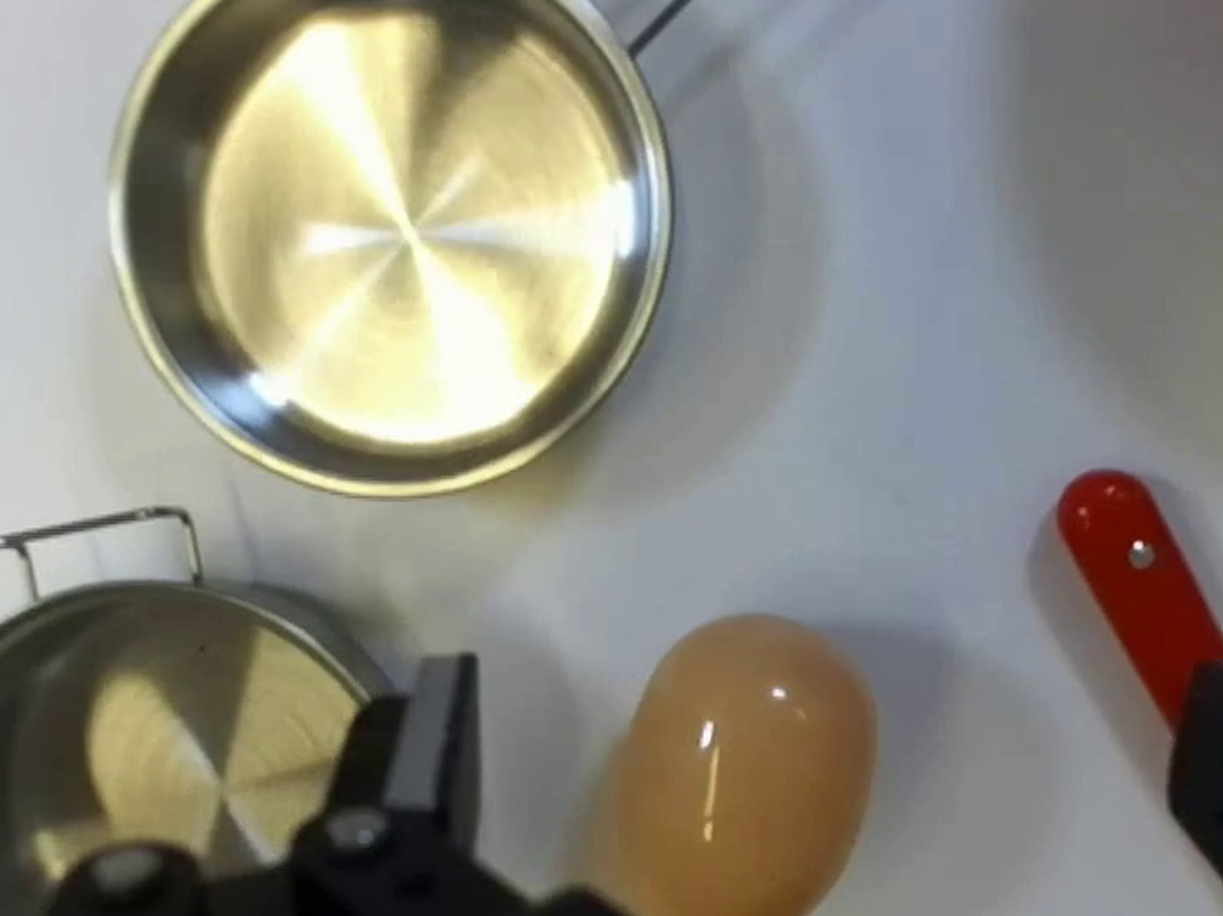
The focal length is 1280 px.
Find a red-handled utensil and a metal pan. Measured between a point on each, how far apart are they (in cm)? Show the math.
Red-handled utensil: at (1117, 537), depth ≈ 23.4 cm
Metal pan: at (391, 206), depth ≈ 25.0 cm
Offset in the image plane ≈ 15.0 cm
Depth offset = 25.0 − 23.4 = 1.6 cm
Distance = √(offset in the image plane² + depth offset²) = √(15.0² + 1.6²) = 15.1 cm
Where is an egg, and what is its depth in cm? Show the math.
Location: (739, 775)
Edge pixels: (627, 729), (854, 840)
Span in pixels = √((854 − 627)² + (840 − 729)²) = 253 px
Physical span ≈ 4.6 cm
Depth = focal length × physical span / span in pixels = 1280 × 4.6 / 253 = 23.3 cm
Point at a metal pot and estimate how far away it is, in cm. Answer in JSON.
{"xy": [141, 711], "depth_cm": 27.2}
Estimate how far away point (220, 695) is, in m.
0.271
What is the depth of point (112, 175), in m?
0.234
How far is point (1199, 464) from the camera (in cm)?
25.0
